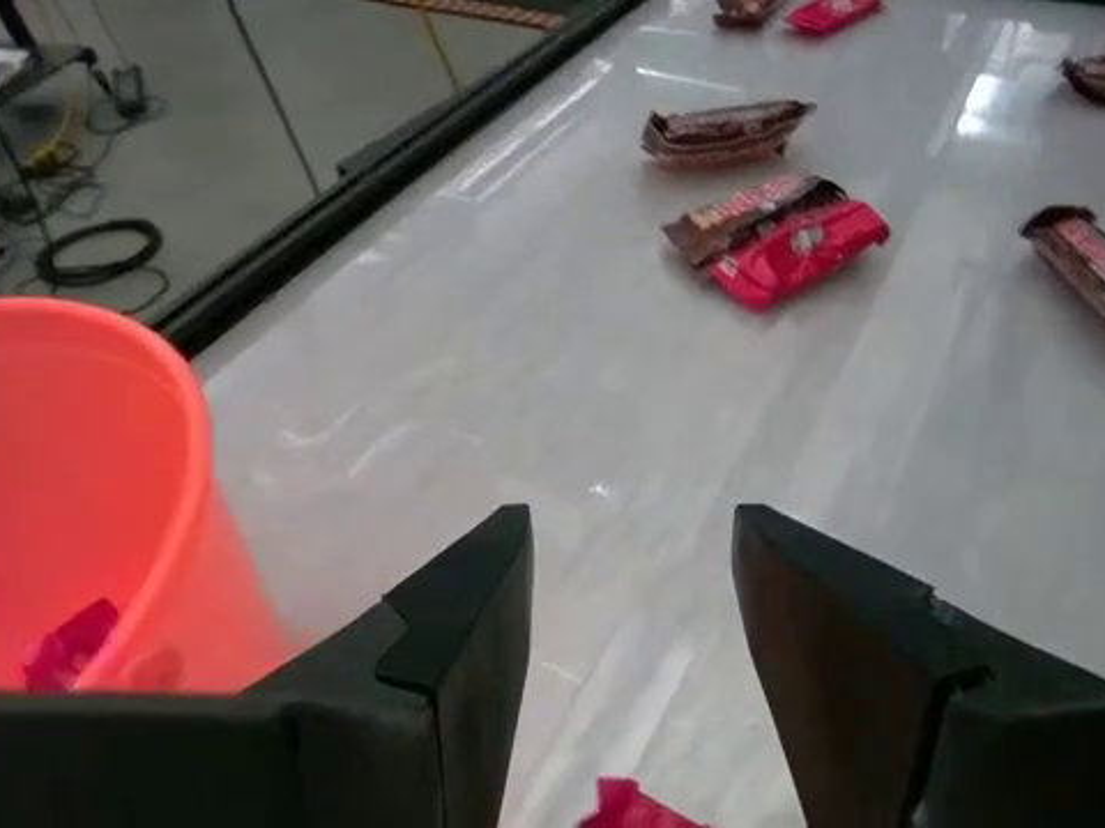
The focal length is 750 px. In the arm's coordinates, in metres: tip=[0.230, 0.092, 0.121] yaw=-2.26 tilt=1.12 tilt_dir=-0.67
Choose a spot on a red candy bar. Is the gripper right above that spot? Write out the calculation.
Red candy bar: pixel (822, 238)
Spot straight below the gripper: (628, 816)
Error right in the image ≈ 0.103 m
Error up in the image ≈ 0.240 m
Image right, in the arm's axes = (cos(yaw), sin(yaw)) = (cos(-2.26), sin(-2.26)) = (-0.636, -0.772)
Image up, in the arm's axes = (-sin(yaw), cos(yaw)) = (0.772, -0.636)
Move = error right × image right + error up × image up = 0.103 × (-0.636, -0.772) + 0.240 × (0.772, -0.636) = (0.120, -0.232) m
Goal = tip + move = (0.230, 0.092) + (0.120, -0.232) = (0.350, -0.140) m
Length of the move = √(0.120² + (-0.232)²) = 0.261 m
Lined up (within 0.02 m)? 0.261 ≥ 0.02, so no
